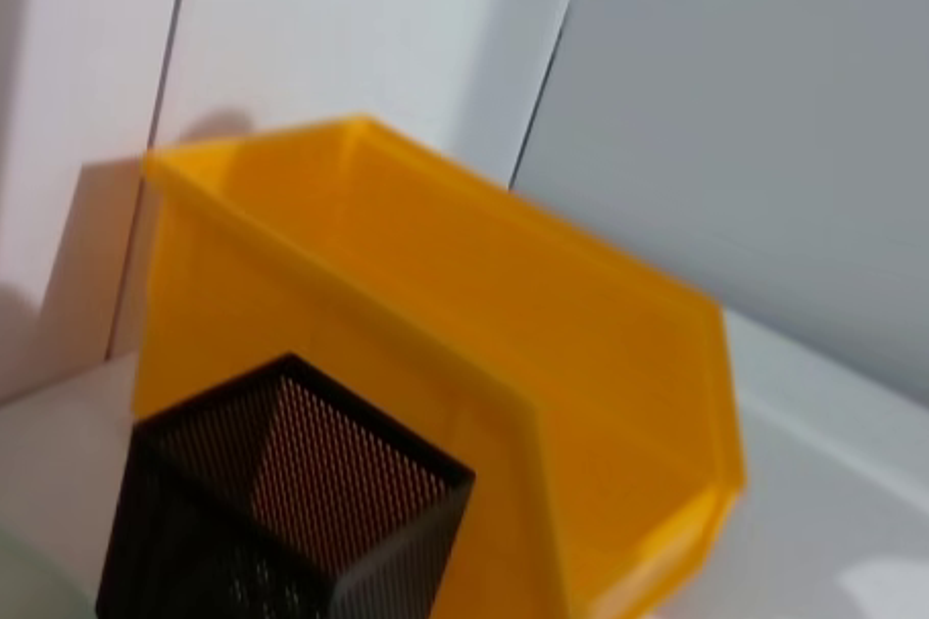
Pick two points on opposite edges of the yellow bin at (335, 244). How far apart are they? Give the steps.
Physical span ≈ 24.4 cm
Opposite edges: (153, 258), (706, 553)
Span in pixels = √((706 − 153)² + (553 − 258)²) = 627 px
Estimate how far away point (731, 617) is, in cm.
52.1
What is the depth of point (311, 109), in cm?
65.1
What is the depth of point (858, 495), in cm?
64.0
